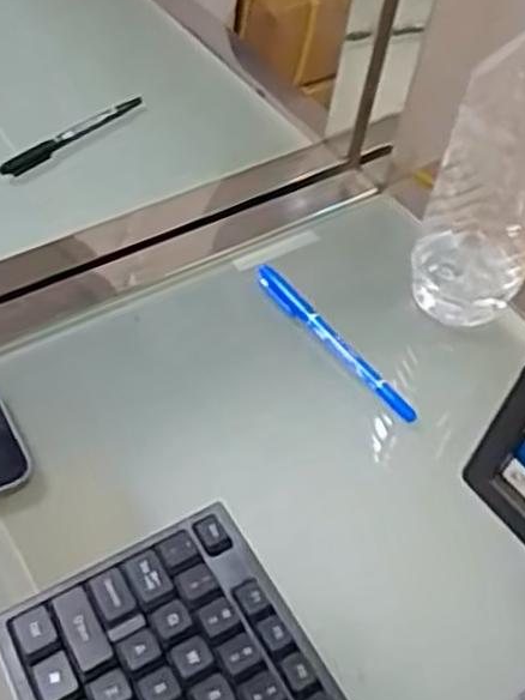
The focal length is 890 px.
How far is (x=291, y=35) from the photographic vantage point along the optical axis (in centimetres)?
131.3

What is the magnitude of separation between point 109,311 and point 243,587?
0.690ft

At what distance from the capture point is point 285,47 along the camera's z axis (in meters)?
1.317

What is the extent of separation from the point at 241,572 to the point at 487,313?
250mm

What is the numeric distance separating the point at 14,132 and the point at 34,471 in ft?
1.307

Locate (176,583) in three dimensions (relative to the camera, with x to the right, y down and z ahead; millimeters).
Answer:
(-42, 110, 436)

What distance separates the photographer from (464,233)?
0.592 metres

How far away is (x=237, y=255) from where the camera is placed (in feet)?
2.016

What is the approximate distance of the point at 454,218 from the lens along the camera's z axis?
584 millimetres

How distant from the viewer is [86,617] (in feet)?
1.383

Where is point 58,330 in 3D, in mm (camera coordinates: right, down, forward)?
(-129, -13, 554)

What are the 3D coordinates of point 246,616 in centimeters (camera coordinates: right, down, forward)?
(-0.9, 12.3, 43.1)

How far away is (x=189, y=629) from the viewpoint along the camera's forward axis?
42.4 centimetres

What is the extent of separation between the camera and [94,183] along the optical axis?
32.54 inches

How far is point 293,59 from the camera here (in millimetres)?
1329
